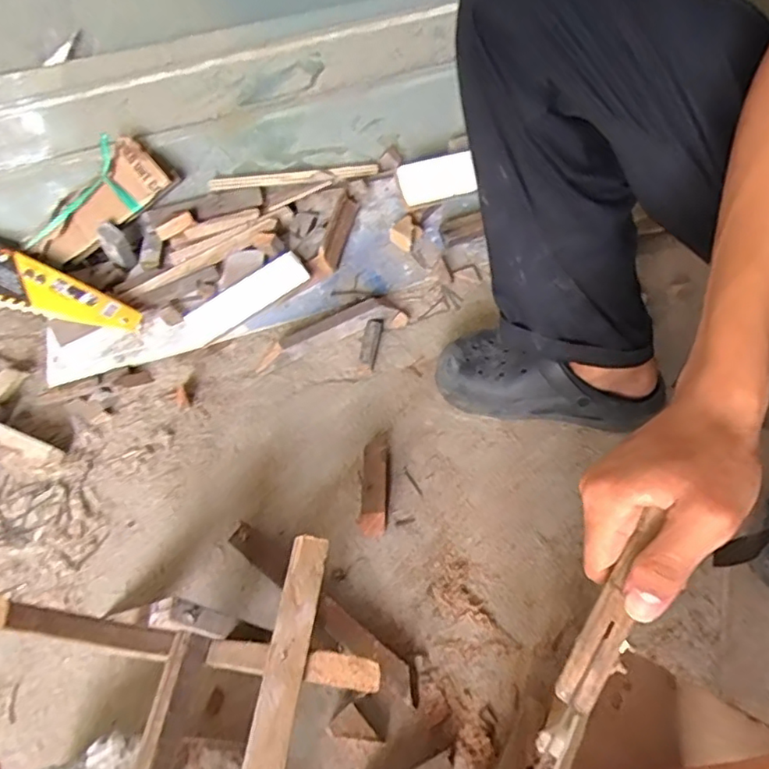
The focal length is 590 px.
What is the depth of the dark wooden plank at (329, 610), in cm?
63.4
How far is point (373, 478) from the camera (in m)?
0.70
